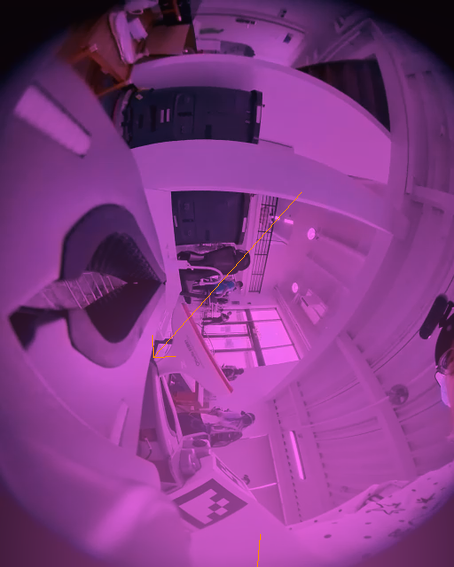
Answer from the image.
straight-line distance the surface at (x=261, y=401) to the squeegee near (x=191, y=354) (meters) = 5.15
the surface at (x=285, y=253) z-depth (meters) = 6.52
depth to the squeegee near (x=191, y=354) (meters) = 0.16
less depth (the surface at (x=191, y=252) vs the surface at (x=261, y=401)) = surface at (x=191, y=252)
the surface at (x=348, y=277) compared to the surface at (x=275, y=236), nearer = surface at (x=348, y=277)
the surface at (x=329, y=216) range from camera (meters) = 4.89
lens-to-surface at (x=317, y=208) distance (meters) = 5.00
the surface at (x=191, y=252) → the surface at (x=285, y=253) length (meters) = 6.11
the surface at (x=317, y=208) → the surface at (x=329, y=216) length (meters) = 0.64
